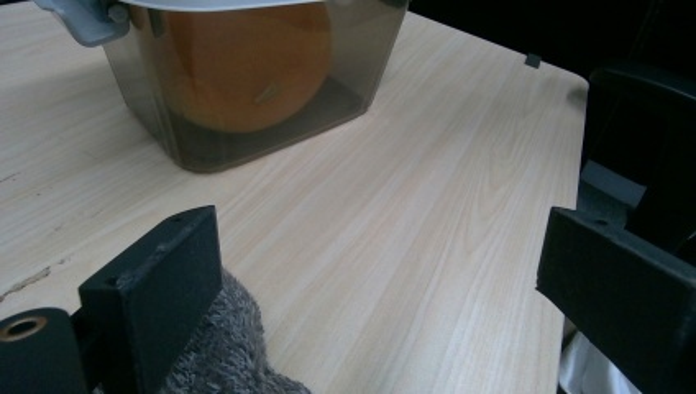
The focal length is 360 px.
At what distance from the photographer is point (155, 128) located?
0.251 metres

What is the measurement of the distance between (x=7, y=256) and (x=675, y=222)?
63.9 cm

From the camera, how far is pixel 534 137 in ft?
1.228

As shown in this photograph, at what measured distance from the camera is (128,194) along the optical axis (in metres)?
0.234

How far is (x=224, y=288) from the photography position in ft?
0.561

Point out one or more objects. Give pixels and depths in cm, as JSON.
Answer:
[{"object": "grey clip", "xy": [86, 20], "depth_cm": 16.8}, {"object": "cloth", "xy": [222, 352], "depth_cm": 14.3}]

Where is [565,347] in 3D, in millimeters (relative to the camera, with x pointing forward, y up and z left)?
(220, -93, -135)

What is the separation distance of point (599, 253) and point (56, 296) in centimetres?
23.1

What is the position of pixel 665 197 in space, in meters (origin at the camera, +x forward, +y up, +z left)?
(0.431, -0.001, -0.387)

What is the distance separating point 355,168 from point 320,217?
0.062 metres

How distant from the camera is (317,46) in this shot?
0.243 m

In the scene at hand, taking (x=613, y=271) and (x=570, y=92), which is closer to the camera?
(x=613, y=271)

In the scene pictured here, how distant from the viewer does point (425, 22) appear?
22.22 inches

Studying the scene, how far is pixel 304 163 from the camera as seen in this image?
285mm

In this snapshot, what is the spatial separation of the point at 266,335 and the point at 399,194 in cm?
14.5

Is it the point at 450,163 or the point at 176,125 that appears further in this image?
the point at 450,163

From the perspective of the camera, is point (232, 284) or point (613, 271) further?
point (232, 284)

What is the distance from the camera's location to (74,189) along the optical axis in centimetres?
22.9
